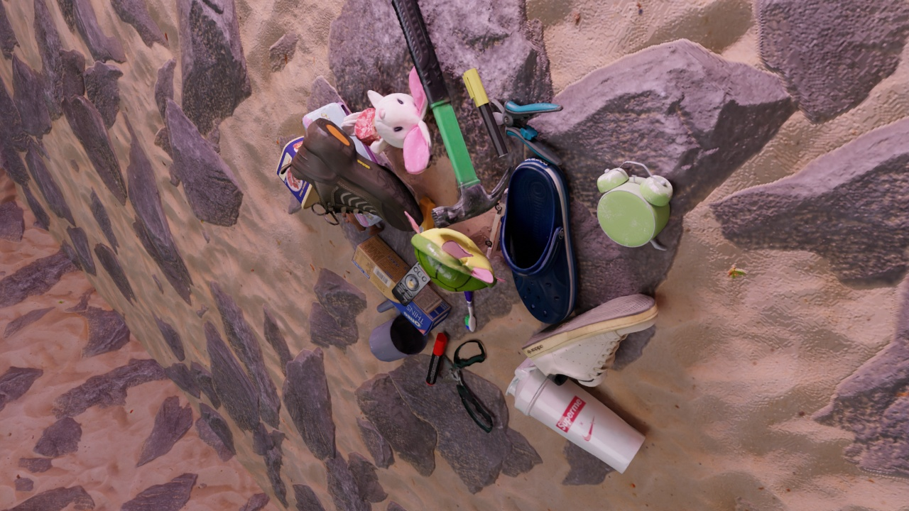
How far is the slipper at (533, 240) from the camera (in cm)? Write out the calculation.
Opposite edges: (527, 158), (546, 324)
Actual size across the view ≈ 23.6 cm
Apparent size = √((546 - 527)² + (324 - 158)²) = 167 px
Focal length ≈ 650 px
Depth = focal length · actual size / apparent size = 650 · 23.6 / 167 = 91.9 cm
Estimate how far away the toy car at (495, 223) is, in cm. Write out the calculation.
Opposite edges: (506, 188), (487, 257)
Actual size across the view ≈ 10.8 cm
Apparent size = √((506 - 487)² + (257 - 188)²) = 72 px
Depth = focal length · actual size / apparent size = 650 · 10.8 / 72 = 97.5 cm
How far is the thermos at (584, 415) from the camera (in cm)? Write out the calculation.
Opposite edges: (514, 376), (637, 452)
Actual size across the view ≈ 22.9 cm
Apparent size = √((637 - 514)² + (452 - 376)²) = 145 px
Depth = focal length · actual size / apparent size = 650 · 22.9 / 145 = 102.7 cm
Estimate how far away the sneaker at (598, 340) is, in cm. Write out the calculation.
Opposite edges: (527, 357), (655, 301)
Actual size across the view ≈ 19.9 cm
Apparent size = √((655 - 527)² + (357 - 301)²) = 140 px
Depth = focal length · actual size / apparent size = 650 · 19.9 / 140 = 92.4 cm
